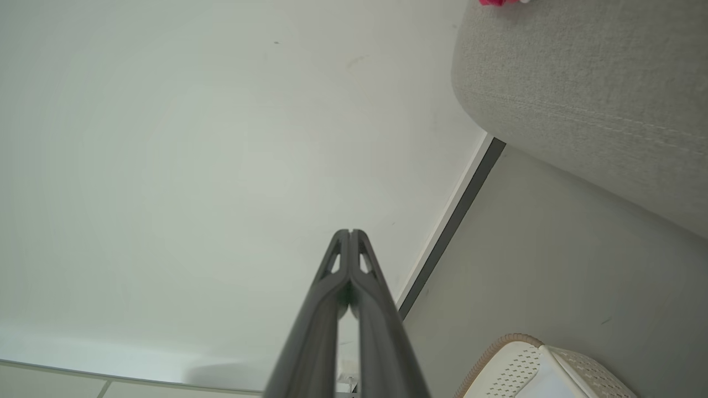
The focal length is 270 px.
sensor-to-spot at pixel (640, 325) distance (centimeters): 36.7
the spot at pixel (130, 115) z-depth (centimeters): 56.8
the spot at pixel (469, 250) distance from lens (centimeters): 75.5
the spot at pixel (469, 250) to the spot at pixel (264, 236) straight line (centimeters): 57.5
farther of the spot at pixel (312, 209) and the spot at pixel (581, 345): spot at pixel (312, 209)
